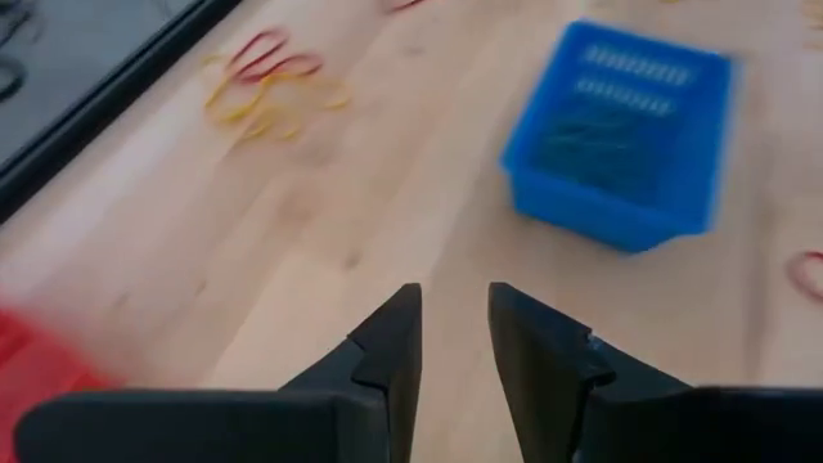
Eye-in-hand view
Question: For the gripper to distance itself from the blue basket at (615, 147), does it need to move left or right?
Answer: left

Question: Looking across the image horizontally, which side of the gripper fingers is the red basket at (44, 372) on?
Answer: left

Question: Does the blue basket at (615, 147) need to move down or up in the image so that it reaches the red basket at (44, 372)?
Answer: down

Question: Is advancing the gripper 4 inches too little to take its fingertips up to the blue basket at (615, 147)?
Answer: yes

